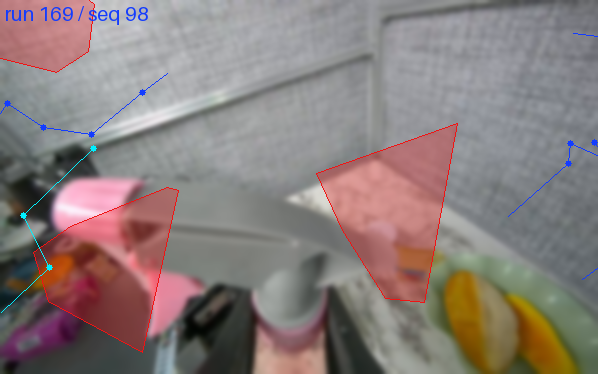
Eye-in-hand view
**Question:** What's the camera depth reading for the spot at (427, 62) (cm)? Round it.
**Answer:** Depth: 57 cm.

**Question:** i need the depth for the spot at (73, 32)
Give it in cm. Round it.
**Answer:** Around 47 cm.

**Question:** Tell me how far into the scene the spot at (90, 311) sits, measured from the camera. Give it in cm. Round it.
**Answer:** It's 59 cm away.

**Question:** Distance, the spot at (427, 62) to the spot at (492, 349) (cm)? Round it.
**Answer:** The distance is about 60 cm.

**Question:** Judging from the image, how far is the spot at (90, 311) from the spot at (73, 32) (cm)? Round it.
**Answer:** I'd say 68 cm.

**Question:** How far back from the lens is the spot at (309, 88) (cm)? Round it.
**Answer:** Roughly 70 cm from the viewpoint.

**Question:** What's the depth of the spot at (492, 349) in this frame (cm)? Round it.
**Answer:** About 32 cm.

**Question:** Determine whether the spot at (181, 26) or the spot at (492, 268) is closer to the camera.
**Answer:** It looks like the spot at (492, 268) is nearer.

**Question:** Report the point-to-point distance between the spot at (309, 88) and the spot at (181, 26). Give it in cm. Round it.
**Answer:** Around 39 cm.

